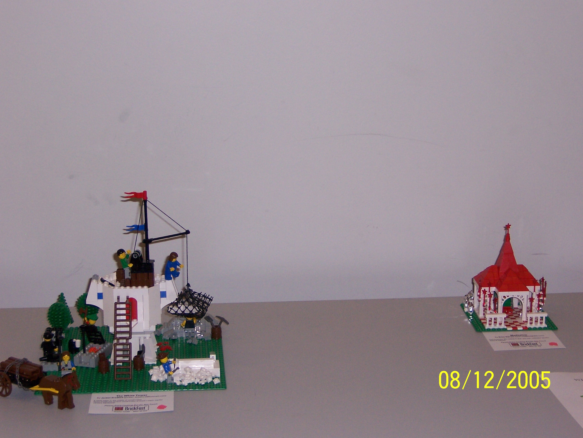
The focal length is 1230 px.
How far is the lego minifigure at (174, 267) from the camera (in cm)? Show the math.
Edge pixels: (176, 253), (166, 280)
True size ≈ 4.1 cm
Size in the image = √((176 − 166)² + (280 − 253)²) = 29 px
Depth = focal length × true size ÷ size in the image = 1230 × 4.1 ÷ 29 = 173.9 cm
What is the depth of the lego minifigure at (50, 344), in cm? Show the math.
Edge pixels: (49, 327), (49, 362)
True size ≈ 4.9 cm
Size in the image = 362 − 327 = 35 px
Depth = focal length × true size ÷ size in the image = 1230 × 4.9 ÷ 35 = 172.2 cm
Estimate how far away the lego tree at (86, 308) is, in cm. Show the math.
Edge pixels: (81, 294), (94, 324)
True size ≈ 4.8 cm
Size in the image = √((94 − 81)² + (324 − 294)²) = 33 px
Depth = focal length × true size ÷ size in the image = 1230 × 4.8 ÷ 33 = 178.9 cm
